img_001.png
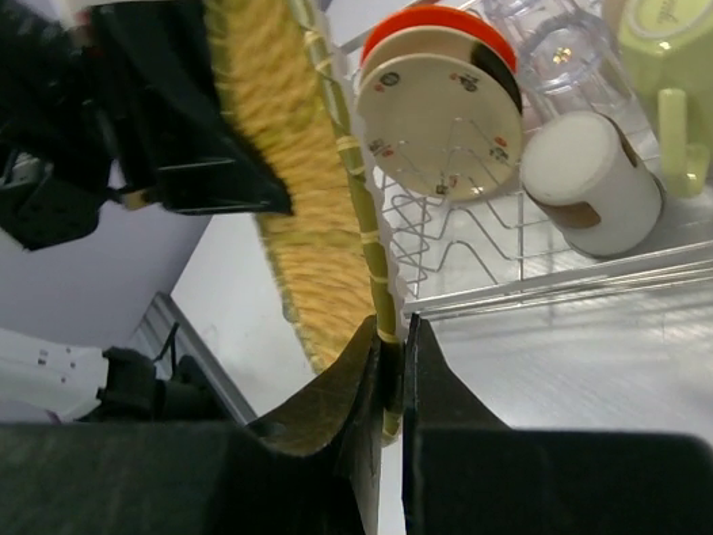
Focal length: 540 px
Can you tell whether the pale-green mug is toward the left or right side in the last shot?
right
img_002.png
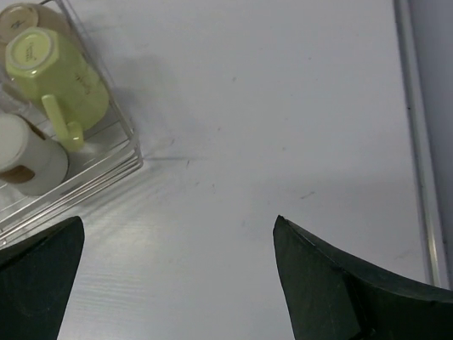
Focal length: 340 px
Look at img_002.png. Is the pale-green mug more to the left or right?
left
